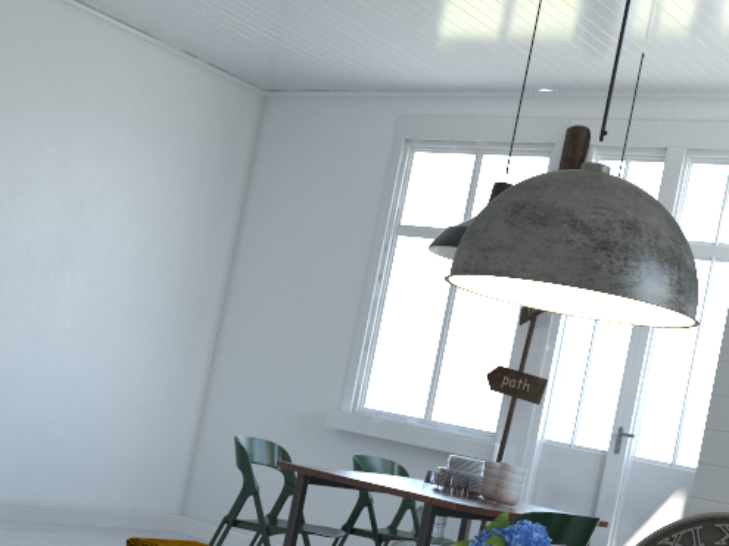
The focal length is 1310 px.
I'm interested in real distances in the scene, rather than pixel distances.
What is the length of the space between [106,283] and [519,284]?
22.2 feet

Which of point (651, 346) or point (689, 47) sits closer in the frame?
point (689, 47)

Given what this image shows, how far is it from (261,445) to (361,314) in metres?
2.73

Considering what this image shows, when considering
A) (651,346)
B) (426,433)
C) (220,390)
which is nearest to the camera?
(651,346)

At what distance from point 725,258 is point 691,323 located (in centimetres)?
537

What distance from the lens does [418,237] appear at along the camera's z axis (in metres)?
9.71

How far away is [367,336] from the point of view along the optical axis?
975cm

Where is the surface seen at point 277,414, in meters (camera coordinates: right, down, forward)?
(-0.68, 1.10, 10.10)

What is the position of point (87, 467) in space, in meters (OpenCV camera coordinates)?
(-2.08, 1.46, 9.70)

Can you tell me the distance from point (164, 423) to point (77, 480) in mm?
928

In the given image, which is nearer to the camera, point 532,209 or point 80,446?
point 532,209

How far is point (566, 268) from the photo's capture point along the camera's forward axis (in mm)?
2813

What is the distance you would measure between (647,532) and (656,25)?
10.1ft

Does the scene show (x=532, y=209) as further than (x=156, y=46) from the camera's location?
No

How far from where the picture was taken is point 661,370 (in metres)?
8.34

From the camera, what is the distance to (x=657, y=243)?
287 centimetres

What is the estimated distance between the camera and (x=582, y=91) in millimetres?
9027

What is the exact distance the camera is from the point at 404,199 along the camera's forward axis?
9864mm

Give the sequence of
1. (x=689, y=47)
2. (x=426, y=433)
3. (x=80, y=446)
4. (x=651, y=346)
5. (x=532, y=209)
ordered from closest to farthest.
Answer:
(x=532, y=209) < (x=689, y=47) < (x=651, y=346) < (x=426, y=433) < (x=80, y=446)

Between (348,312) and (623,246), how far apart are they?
710cm

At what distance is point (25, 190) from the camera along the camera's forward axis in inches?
357

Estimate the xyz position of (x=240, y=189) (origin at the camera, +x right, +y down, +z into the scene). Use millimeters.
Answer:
(-1010, -677, 10743)

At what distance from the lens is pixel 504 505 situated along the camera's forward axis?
644 cm
